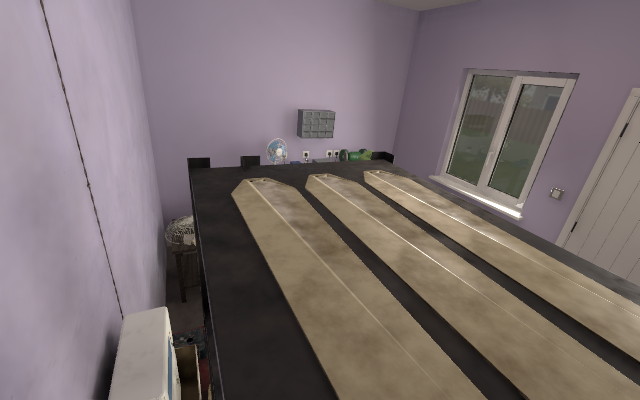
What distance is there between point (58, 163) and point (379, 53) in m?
3.43

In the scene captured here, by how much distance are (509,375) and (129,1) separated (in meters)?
3.16

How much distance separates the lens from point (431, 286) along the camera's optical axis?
0.30 metres

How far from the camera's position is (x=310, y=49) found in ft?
10.01

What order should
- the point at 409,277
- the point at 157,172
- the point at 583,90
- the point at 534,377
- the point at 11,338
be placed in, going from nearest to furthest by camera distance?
the point at 534,377 < the point at 409,277 < the point at 11,338 < the point at 583,90 < the point at 157,172

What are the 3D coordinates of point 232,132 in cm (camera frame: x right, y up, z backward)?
(-92.8, 71.6, -306.8)

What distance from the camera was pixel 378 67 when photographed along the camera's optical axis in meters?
3.46

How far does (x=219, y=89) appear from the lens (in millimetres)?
2849

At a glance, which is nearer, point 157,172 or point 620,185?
point 620,185

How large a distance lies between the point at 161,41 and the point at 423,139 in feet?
9.51

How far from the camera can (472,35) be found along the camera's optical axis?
9.267 feet

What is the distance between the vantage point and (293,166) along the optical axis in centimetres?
62.8

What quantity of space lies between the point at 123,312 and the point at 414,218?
1195mm

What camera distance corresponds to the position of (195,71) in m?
2.70

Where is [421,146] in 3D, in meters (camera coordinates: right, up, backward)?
(1.253, 0.660, -3.568)

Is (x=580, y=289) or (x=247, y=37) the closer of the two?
(x=580, y=289)

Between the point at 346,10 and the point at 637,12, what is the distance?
226.0cm

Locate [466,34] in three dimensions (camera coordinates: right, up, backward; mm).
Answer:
(1460, 1649, -2881)

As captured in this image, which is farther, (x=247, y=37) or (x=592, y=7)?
(x=247, y=37)

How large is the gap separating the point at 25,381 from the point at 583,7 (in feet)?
10.76

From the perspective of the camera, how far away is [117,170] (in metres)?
1.27

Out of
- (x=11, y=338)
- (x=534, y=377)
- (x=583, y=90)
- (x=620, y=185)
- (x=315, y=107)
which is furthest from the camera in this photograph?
(x=315, y=107)

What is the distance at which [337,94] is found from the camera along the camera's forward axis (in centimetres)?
338.5
